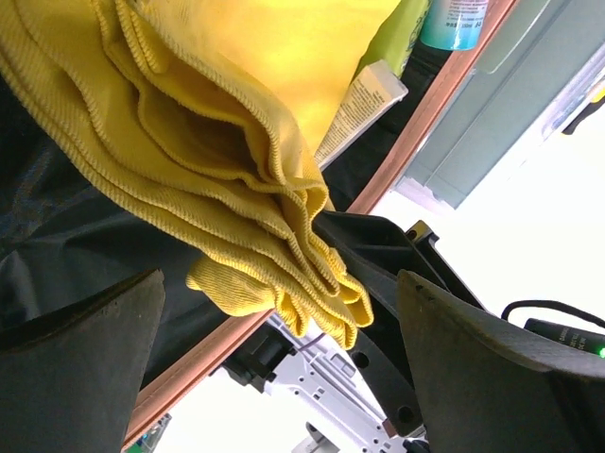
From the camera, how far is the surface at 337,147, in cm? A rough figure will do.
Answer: 37 cm
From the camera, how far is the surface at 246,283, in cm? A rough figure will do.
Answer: 18 cm
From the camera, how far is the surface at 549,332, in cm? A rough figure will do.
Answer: 25 cm
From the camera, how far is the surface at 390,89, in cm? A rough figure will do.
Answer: 31 cm
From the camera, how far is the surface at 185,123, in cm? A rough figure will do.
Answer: 13 cm
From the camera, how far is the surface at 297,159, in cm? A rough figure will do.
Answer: 15 cm
